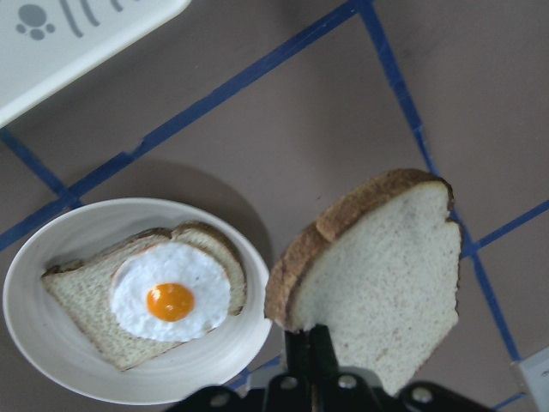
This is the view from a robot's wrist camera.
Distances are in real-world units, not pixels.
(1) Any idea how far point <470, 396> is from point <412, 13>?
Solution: around 42.6 centimeters
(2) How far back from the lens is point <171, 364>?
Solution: around 35.8 centimeters
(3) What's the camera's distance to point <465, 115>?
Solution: around 30.8 centimeters
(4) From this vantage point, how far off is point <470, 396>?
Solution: around 46.3 centimeters
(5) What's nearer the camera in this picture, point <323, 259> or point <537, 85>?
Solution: point <323, 259>
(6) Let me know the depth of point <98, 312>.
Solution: around 30.7 centimeters
